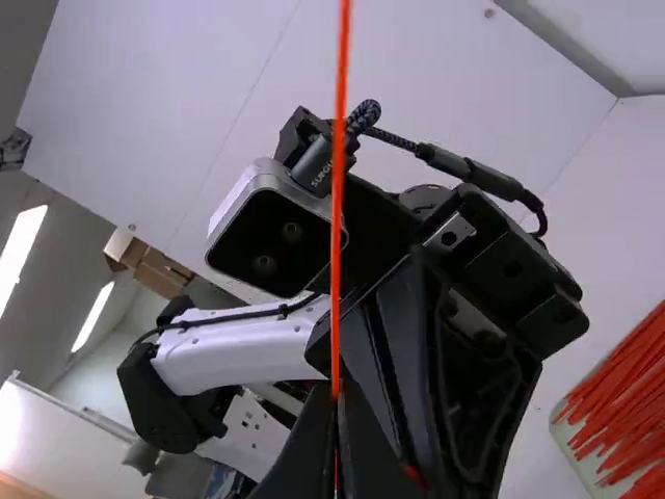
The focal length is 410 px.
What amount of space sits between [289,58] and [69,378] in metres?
4.608

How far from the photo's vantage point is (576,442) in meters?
0.473

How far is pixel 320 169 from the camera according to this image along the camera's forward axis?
146 millimetres

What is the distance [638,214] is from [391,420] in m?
0.638

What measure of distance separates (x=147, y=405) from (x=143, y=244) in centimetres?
265.8

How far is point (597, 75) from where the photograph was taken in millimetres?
765

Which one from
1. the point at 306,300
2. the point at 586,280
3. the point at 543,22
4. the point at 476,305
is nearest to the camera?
the point at 476,305

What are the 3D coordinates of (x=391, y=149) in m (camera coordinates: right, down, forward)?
(0.114, -0.210, 0.815)

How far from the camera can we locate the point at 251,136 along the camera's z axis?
2.639 feet

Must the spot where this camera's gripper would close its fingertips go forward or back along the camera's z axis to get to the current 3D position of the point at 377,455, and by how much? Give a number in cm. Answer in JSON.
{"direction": "back", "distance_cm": 3.4}

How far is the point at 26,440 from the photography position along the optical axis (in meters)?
3.410

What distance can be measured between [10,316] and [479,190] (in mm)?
3962

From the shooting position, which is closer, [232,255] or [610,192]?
[232,255]

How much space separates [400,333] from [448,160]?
0.302ft

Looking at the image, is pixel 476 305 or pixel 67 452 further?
pixel 67 452

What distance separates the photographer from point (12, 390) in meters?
3.529

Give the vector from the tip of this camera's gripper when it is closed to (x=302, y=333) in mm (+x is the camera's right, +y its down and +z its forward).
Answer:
(-23, 23, 205)

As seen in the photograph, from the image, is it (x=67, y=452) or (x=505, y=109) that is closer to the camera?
(x=505, y=109)

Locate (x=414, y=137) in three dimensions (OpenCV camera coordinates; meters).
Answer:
(0.159, -0.231, 0.808)

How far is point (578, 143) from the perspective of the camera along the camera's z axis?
80.5cm

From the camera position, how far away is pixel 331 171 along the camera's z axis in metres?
0.147

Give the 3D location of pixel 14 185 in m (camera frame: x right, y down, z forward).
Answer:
(-1.982, -0.426, 2.498)

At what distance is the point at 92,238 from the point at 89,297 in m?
0.761

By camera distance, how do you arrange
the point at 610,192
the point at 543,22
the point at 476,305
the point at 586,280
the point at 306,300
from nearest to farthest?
the point at 476,305, the point at 306,300, the point at 586,280, the point at 610,192, the point at 543,22

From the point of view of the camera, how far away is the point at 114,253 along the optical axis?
9.238 feet

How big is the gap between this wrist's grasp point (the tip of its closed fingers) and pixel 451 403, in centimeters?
7.4

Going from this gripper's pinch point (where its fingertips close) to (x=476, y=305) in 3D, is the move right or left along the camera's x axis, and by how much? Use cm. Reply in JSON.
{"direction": "right", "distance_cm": 5.1}
